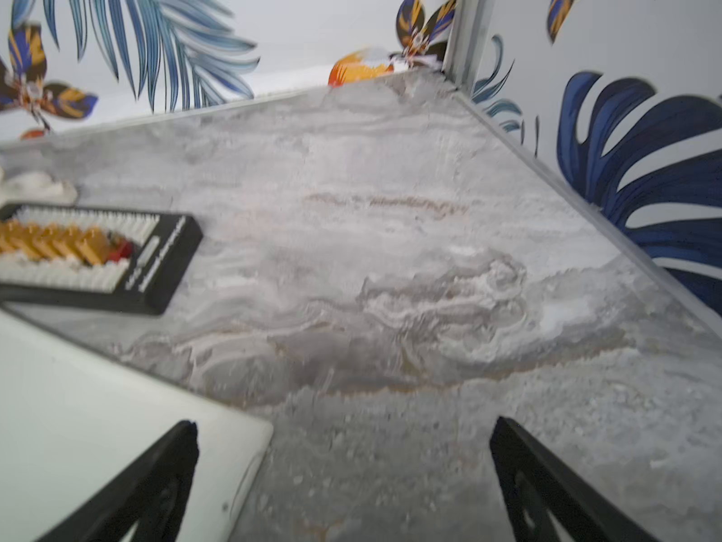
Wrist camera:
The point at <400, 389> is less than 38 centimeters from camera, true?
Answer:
Yes.
